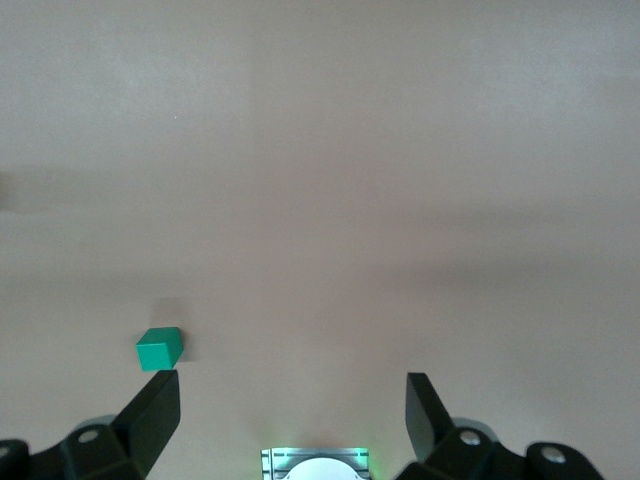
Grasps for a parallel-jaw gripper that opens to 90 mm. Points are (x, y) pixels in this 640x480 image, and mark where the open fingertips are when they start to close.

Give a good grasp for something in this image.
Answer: [[150, 321], [168, 366]]

